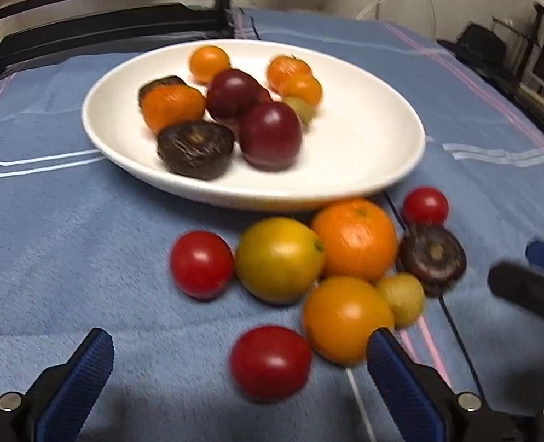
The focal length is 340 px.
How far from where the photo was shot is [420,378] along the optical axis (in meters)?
0.079

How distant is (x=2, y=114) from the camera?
251 millimetres

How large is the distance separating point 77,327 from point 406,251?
17.3cm

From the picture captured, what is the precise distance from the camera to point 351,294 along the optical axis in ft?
0.423

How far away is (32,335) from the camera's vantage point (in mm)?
123

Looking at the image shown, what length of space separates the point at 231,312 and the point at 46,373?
0.091 meters

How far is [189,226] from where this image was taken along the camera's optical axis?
7.20 inches

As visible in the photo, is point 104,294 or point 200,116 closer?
point 104,294

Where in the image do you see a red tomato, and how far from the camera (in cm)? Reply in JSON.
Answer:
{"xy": [270, 362], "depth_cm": 11.4}

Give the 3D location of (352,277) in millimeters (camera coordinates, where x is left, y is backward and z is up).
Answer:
(-34, -138, -23)

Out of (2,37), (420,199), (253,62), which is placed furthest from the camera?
(2,37)

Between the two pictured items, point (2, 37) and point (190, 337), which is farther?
point (2, 37)

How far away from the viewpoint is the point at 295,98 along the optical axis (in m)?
0.241

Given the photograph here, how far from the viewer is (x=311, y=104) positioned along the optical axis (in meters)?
0.257

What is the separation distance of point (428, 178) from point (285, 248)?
167mm

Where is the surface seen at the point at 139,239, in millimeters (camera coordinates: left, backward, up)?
(72, -172, -9)

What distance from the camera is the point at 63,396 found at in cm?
6.6

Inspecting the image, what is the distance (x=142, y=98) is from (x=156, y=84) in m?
0.017
